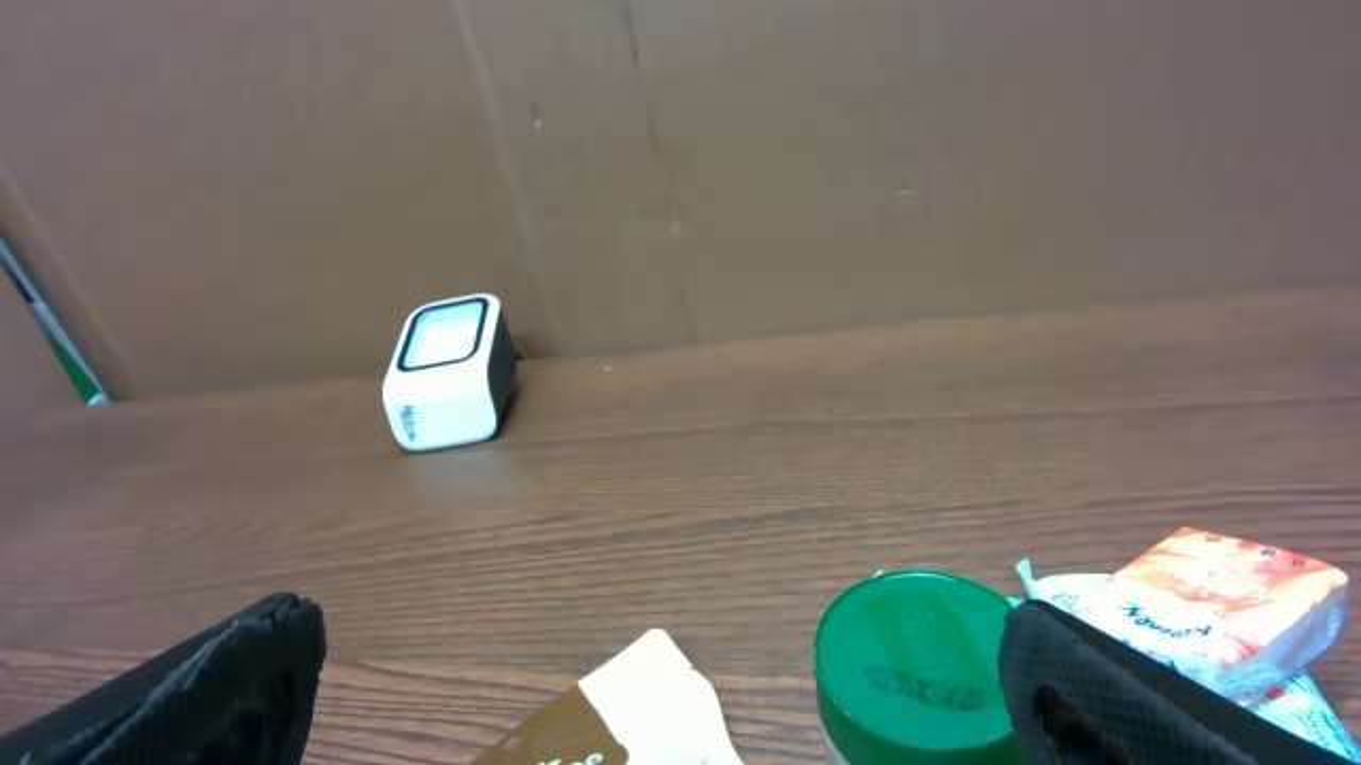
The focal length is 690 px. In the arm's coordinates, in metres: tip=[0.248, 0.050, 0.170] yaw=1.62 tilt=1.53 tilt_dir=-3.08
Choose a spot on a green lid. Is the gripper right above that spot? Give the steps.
Green lid: at (909, 630)
Where the gripper would land: below the image
Offset right in the image ≈ 0.051 m
Offset up in the image ≈ 0.083 m
Image right, in the arm's axes = (cos(yaw), sin(yaw)) = (cos(1.62), sin(1.62)) = (-0.049, 0.999)
Image up, in the arm's axes = (-sin(yaw), cos(yaw)) = (-0.999, -0.049)
Move = offset right × image right + offset up × image up = 0.051 × (-0.049, 0.999) + 0.083 × (-0.999, -0.049) = (-0.085, 0.047) m
Target = tip + move = (0.248, 0.050) + (-0.085, 0.047) = (0.163, 0.097) m
Distance to move = √((-0.085)² + 0.047²) = 0.097 m
Lined up (within 0.02 m)? 0.097 ≥ 0.02, so no
